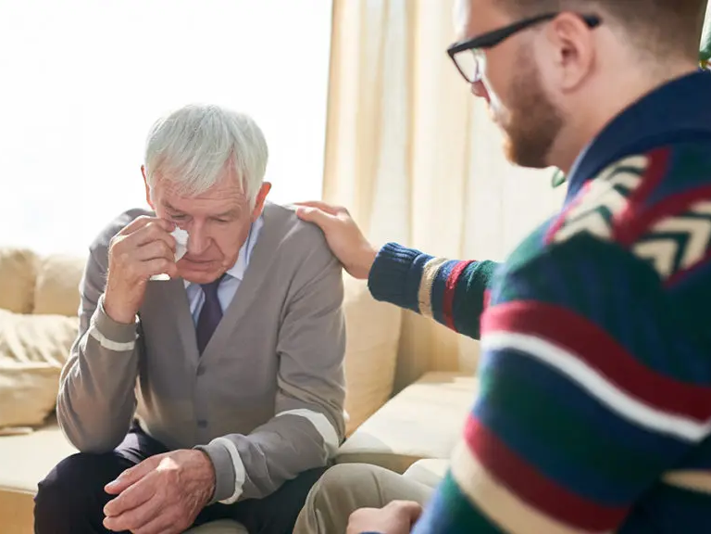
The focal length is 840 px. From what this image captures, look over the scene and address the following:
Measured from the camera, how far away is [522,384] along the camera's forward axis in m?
0.68

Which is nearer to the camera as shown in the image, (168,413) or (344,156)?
(168,413)

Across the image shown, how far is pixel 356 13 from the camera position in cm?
287

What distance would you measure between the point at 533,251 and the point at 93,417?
1.11m

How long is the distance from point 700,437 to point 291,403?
1041mm

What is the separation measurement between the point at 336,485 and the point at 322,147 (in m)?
1.95

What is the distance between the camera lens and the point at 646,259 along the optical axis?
68 centimetres

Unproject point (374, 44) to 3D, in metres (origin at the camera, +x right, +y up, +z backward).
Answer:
(0.06, 0.75, -2.86)

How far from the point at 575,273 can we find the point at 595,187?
106 mm

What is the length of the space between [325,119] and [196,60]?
0.55 metres

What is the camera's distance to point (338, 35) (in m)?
2.89

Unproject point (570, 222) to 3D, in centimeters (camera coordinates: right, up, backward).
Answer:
(18, 4, -71)

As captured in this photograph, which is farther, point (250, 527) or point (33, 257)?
point (33, 257)

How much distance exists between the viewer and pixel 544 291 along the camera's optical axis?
2.24ft

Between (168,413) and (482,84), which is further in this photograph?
(168,413)

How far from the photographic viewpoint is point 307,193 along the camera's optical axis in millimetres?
3081

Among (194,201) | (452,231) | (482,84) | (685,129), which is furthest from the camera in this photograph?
(452,231)

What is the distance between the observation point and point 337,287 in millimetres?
1730

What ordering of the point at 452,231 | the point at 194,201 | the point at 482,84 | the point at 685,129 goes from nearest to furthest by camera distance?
the point at 685,129 < the point at 482,84 < the point at 194,201 < the point at 452,231

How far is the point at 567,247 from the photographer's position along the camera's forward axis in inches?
26.9

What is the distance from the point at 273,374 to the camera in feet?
5.59

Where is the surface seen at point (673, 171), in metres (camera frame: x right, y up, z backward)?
(0.27, 0.08, -0.72)

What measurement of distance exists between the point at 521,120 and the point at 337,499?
64 centimetres
